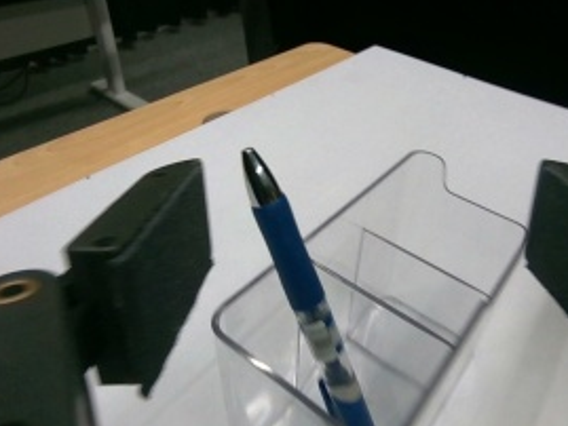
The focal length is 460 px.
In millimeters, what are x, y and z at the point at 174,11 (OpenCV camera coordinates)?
(-526, -979, 2281)

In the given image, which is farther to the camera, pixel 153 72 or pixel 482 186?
pixel 153 72

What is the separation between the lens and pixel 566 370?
0.752 feet

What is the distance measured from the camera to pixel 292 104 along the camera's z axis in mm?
454

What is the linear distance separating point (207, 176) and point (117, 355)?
283 millimetres

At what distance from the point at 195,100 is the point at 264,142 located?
0.446ft

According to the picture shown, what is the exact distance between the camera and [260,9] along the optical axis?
1.384 m

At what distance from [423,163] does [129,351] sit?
159mm

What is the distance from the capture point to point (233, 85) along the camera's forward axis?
52.4 centimetres

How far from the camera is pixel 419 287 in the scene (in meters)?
0.192

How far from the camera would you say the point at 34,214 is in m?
0.321

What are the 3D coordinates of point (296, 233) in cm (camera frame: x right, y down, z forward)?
(0.4, 0.6, 13.8)

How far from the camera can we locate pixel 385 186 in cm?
19.1

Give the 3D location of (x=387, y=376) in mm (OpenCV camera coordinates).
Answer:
(52, 83, 227)

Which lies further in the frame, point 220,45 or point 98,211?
point 220,45

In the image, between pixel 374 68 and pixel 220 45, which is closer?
pixel 374 68

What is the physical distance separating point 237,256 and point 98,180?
0.131 meters

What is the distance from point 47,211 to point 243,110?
19.3cm

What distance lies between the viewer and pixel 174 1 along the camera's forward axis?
88.68 inches

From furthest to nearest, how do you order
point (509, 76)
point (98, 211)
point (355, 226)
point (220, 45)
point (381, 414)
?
point (220, 45) > point (509, 76) > point (98, 211) > point (381, 414) > point (355, 226)

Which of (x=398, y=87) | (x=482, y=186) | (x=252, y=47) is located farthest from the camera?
(x=252, y=47)

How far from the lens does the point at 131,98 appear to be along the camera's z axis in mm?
1746

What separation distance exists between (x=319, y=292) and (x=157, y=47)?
2.293 m
